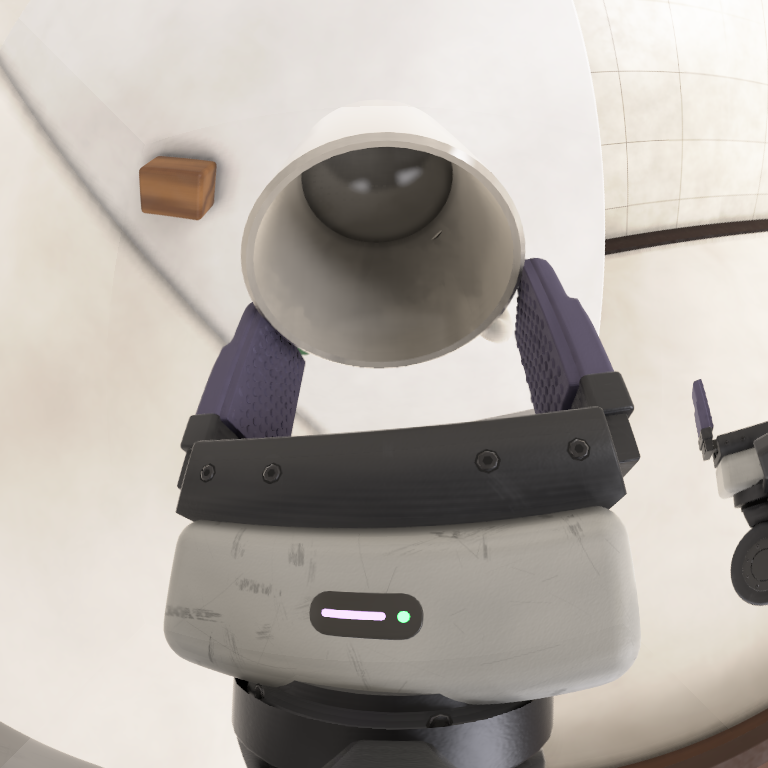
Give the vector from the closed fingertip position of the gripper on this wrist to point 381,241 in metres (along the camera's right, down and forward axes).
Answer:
(-0.007, -0.056, 0.062)

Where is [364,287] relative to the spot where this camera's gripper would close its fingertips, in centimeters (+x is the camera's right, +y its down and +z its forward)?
(-1.5, -2.1, 3.6)

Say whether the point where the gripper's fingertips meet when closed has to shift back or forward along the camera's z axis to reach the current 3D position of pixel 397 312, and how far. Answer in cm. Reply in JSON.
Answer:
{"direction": "forward", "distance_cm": 2.6}

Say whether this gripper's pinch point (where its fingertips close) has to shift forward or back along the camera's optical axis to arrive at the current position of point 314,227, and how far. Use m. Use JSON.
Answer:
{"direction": "forward", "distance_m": 0.040}

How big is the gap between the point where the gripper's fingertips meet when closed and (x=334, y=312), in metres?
0.033

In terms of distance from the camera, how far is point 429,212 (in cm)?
17.6

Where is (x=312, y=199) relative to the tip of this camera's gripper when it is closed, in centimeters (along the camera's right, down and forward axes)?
(-4.3, -7.2, 3.8)

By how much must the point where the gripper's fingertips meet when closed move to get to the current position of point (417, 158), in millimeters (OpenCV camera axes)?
(11, -87, 22)

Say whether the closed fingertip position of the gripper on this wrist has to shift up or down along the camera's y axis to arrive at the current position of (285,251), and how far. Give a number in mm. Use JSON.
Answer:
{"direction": "up", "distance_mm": 29}

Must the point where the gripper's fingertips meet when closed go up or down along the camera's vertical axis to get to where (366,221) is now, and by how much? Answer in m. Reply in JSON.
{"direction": "up", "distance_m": 0.063}

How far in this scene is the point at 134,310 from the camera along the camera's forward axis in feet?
1.655

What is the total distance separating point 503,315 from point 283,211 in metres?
0.109

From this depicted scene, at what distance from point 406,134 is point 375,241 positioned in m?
0.122

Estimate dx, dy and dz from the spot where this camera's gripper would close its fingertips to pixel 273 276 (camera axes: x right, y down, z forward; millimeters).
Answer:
(-45, -14, -8)

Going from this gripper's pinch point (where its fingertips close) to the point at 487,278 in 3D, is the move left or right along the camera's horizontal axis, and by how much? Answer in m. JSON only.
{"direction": "right", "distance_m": 0.033}

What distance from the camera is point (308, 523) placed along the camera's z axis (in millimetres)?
62

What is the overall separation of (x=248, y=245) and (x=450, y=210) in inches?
4.48

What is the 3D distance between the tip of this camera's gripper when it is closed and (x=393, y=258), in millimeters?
66

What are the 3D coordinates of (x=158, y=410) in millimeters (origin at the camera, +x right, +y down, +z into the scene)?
(-391, 46, 527)

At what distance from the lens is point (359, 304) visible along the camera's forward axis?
0.515 ft
